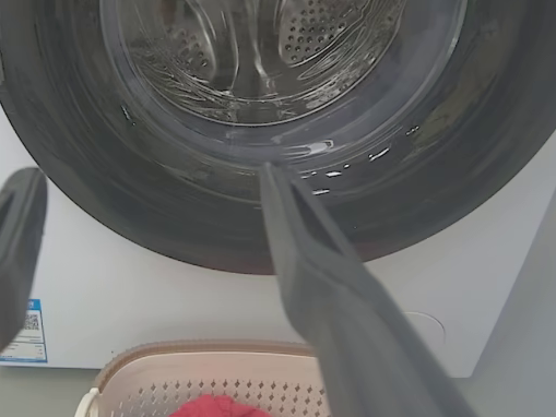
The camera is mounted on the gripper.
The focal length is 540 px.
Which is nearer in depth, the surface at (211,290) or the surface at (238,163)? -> the surface at (238,163)
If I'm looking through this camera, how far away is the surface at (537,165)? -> roughly 57 centimetres
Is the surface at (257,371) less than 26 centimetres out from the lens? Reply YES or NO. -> NO
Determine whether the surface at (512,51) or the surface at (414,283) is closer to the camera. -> the surface at (512,51)
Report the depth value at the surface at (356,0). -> roughly 49 centimetres
